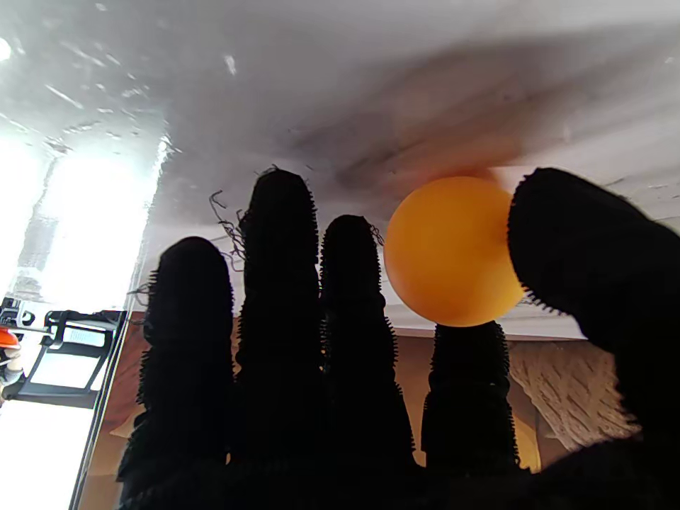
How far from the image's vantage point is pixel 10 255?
237mm

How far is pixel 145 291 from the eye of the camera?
31.0cm

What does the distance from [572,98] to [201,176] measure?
99mm

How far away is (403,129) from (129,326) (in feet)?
1.976

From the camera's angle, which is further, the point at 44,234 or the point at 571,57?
the point at 44,234

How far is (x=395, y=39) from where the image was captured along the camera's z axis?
2.57 inches

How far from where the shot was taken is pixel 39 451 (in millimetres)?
3029

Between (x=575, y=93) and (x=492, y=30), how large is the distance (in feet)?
0.077

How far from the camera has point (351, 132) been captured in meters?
0.092

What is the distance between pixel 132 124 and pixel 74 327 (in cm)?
332.9

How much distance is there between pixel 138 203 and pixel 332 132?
88 millimetres

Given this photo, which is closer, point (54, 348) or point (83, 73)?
point (83, 73)

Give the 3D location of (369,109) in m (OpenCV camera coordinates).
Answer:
(0.006, -0.031, 0.083)

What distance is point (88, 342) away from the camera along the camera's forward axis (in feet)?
9.733

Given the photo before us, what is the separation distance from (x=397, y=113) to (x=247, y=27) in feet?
0.111

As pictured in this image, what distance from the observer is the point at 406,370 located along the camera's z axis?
1.551 ft

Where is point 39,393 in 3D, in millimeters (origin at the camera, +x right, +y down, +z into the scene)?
(-2343, 1080, 3101)

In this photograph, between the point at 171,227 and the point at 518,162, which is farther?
the point at 171,227

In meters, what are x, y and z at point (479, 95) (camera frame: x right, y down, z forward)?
(0.028, -0.032, 0.076)

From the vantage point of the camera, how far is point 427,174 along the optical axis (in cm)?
10.5

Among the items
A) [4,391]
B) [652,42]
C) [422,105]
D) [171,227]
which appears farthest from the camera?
[4,391]

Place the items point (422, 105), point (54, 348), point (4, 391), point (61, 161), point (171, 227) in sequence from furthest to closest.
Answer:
point (4, 391) > point (54, 348) > point (171, 227) > point (61, 161) > point (422, 105)

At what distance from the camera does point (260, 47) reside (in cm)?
7.0
